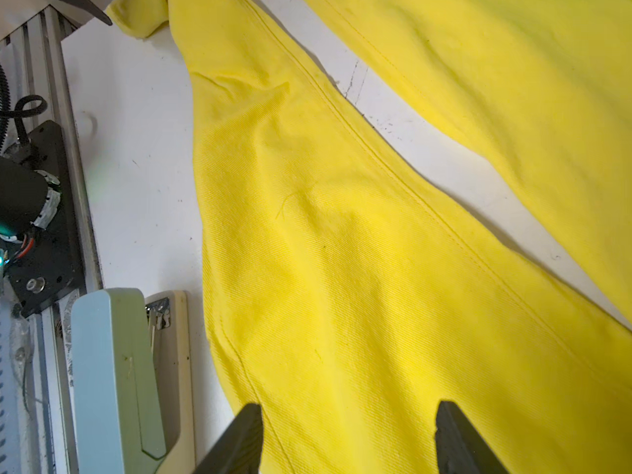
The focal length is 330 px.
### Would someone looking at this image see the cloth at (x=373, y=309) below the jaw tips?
no

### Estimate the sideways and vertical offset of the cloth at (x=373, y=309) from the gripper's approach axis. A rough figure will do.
right: 2 cm, down: 5 cm

